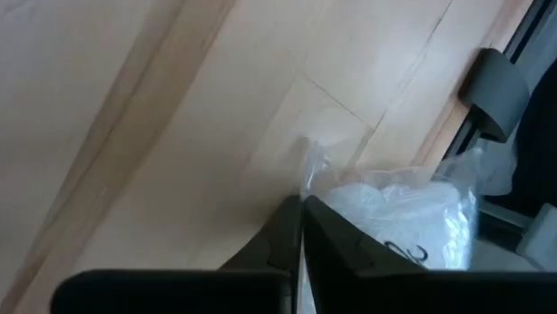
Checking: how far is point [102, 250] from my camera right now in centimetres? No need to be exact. 7
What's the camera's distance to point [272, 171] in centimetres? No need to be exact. 8
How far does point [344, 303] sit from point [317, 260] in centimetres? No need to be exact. 2
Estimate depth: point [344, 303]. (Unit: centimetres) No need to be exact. 6
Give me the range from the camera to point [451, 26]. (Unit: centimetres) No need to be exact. 9
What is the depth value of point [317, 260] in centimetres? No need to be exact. 8
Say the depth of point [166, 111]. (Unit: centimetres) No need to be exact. 6
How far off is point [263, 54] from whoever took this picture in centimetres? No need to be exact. 7
